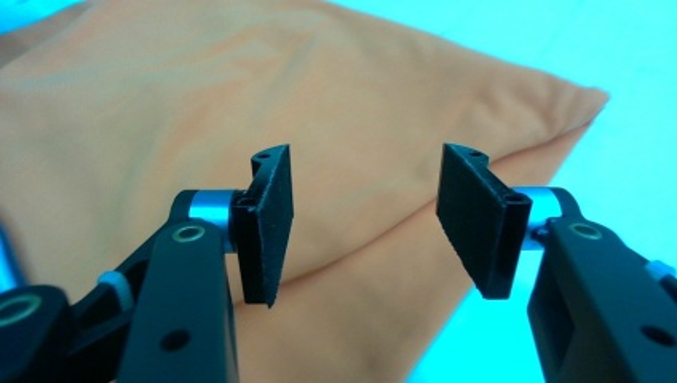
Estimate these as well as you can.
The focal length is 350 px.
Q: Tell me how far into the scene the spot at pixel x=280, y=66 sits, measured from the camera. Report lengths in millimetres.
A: About 260 mm.
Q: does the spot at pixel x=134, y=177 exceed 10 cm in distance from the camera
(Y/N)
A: Y
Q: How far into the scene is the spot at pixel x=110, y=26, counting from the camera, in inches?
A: It's 12 in away.
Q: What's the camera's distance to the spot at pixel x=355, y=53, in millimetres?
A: That's 265 mm.
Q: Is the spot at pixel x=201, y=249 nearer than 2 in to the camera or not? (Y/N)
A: N
